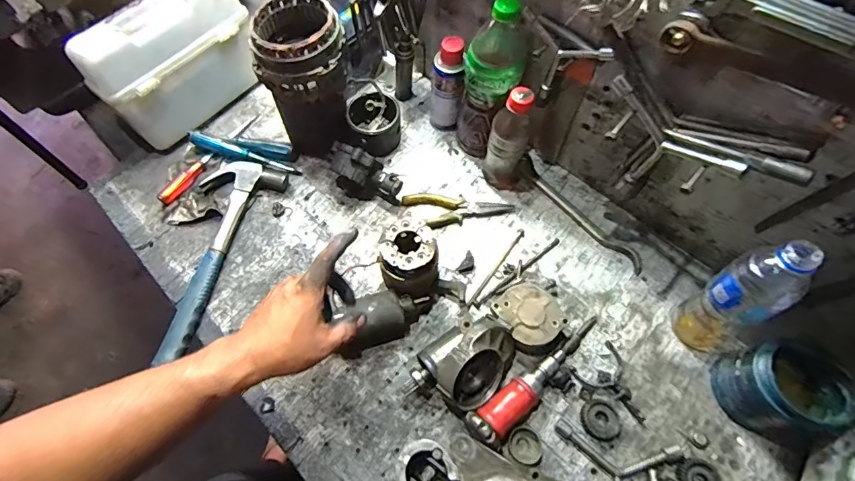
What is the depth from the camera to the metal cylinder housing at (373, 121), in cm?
75.6
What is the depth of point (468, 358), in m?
0.517
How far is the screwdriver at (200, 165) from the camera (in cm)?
77.6
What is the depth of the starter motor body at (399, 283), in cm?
59.3
